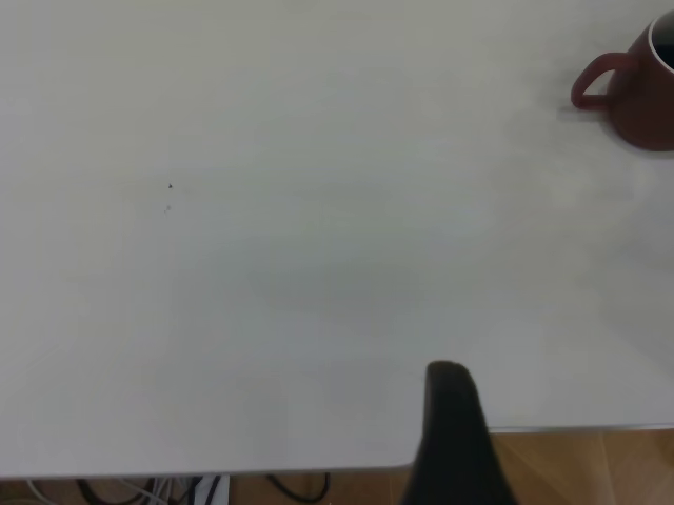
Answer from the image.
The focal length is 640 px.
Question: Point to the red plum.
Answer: not in view

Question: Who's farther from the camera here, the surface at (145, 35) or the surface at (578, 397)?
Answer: the surface at (145, 35)

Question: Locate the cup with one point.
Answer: (641, 83)

